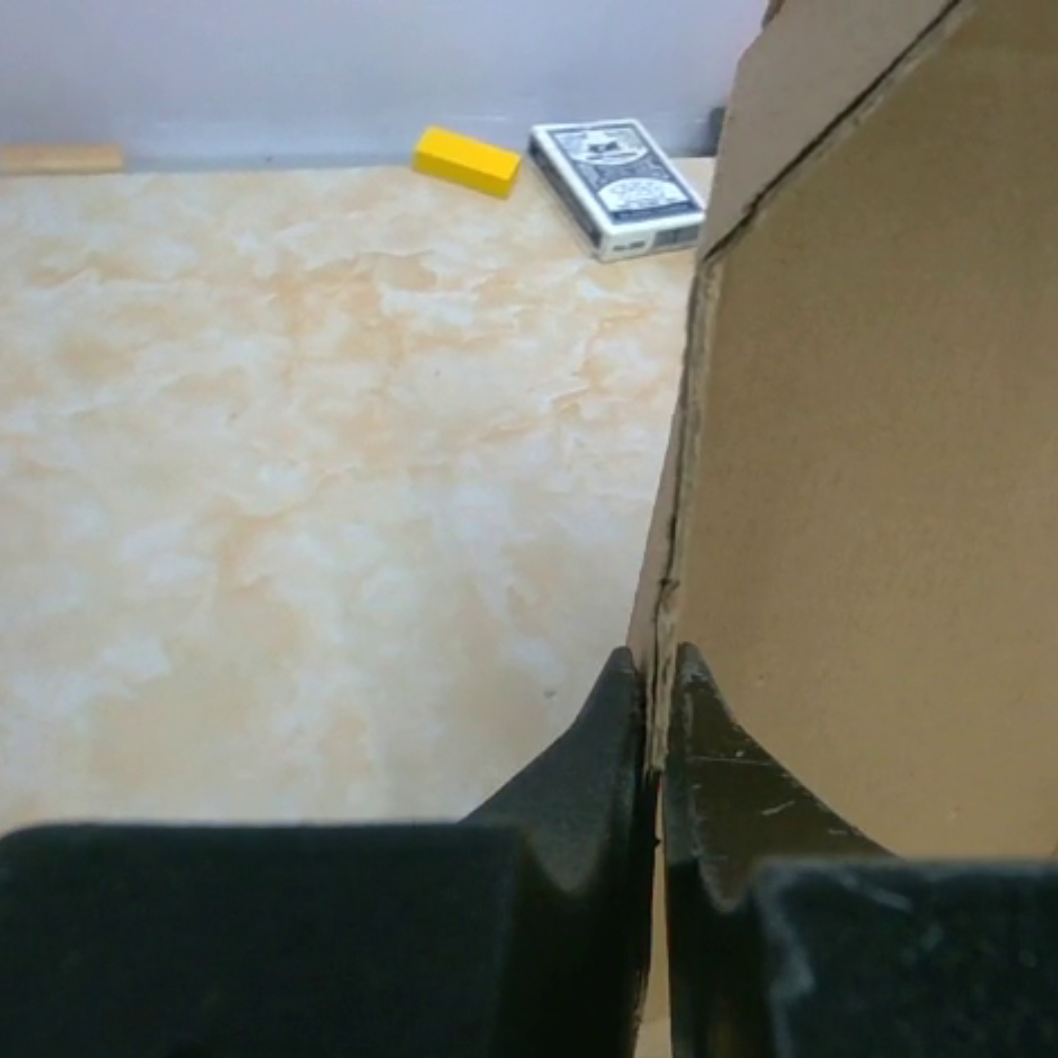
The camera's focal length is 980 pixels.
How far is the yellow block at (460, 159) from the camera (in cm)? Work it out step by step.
Physical size ≈ 5.1 cm
Edges: (417, 146), (513, 177)
Size in the image = √((513 - 417)² + (177 - 146)²) = 101 px
Distance from the camera = focal length × physical size / size in the image = 980 × 5.1 / 101 = 49.5 cm
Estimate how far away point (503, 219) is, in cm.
49.3
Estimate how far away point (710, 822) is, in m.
0.082
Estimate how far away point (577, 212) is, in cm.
49.8
